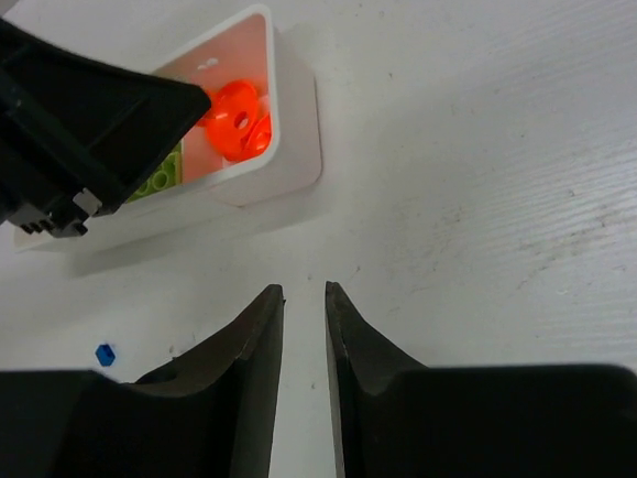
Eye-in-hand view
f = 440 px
Prompt: What's the 3D distance the surface at <53, 258> to the surface at <419, 53> in inches? Reply in plain English.
Response: Best guess: 15.2 in.

Prompt: Of the two, the surface at <157, 104> and the surface at <375, 15>, which one is farther back? Reply in plain English.
Response: the surface at <375, 15>

Prompt: Is the surface at <53, 258> or is the surface at <288, 84> the farther one from the camera? Reply in plain English.
Response: The surface at <53, 258>.

Prompt: Which of the surface at <90, 71> or the surface at <419, 53> is the shorter distance from the camera? Reply in plain English.
Response: The nearer one is the surface at <90, 71>.

